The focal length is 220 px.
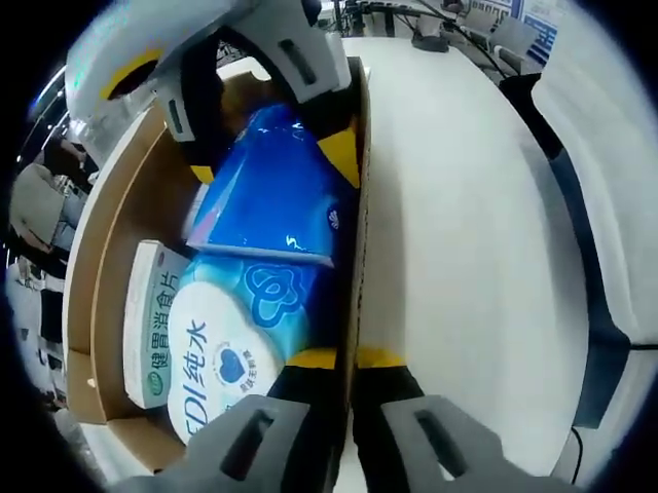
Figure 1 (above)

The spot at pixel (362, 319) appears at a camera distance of 13.7 centimetres.
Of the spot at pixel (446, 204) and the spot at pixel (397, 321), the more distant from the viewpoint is the spot at pixel (446, 204).
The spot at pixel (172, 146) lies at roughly 11.9 centimetres from the camera.
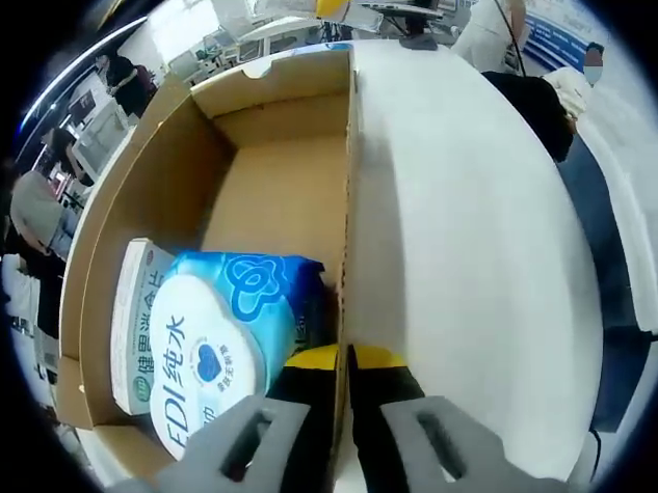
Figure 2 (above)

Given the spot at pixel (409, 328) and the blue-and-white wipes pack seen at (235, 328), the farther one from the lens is the spot at pixel (409, 328).
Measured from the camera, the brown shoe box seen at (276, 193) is 18.0 centimetres away.
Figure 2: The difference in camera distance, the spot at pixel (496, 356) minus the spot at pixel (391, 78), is -14.9 centimetres.
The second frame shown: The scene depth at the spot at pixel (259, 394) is 6.6 centimetres.
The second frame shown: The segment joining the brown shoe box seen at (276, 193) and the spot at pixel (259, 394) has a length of 15.4 centimetres.
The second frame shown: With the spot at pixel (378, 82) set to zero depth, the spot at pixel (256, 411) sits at -19.4 centimetres.
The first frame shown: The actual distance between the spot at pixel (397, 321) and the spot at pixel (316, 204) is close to 9.2 centimetres.
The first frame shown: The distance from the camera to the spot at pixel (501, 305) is 12.8 centimetres.
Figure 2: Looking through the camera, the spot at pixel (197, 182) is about 17.4 centimetres away.
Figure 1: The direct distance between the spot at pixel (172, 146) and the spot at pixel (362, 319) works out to 20.1 centimetres.
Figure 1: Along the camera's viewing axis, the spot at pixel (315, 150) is 11.9 centimetres out.
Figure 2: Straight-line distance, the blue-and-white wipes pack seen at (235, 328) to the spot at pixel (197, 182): 16.0 centimetres.
